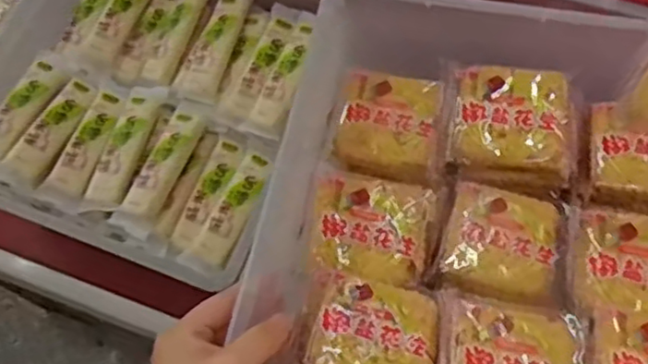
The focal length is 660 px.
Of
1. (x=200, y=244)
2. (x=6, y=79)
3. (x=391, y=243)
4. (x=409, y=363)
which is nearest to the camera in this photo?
(x=409, y=363)

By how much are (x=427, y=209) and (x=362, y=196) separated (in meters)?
0.045

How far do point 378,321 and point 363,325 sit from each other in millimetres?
10

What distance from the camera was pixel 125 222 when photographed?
1.864 ft

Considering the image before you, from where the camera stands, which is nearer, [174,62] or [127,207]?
[127,207]

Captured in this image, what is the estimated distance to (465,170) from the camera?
0.461 metres

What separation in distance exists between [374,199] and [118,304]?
1.055 ft

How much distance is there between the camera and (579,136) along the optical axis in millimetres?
447

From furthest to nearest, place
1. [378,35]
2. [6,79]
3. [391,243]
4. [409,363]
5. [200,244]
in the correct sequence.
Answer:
[6,79]
[200,244]
[378,35]
[391,243]
[409,363]

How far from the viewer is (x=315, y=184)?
0.460 metres

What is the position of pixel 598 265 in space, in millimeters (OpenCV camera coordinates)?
(174, 53, 418)

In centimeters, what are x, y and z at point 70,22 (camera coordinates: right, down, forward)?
(-25.2, -15.8, 65.8)

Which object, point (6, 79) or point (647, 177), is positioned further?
point (6, 79)

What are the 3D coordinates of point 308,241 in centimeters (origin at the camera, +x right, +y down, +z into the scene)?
(-1.0, 4.0, 44.1)

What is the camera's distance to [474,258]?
0.435 metres

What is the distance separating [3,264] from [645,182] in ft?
1.914

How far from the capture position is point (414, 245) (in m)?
0.435

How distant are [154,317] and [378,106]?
318 mm

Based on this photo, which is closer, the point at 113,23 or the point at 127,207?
the point at 127,207

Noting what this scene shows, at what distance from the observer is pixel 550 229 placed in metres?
0.440

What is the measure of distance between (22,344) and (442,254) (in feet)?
3.815

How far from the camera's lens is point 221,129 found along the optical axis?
604 mm

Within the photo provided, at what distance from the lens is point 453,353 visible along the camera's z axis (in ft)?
1.250
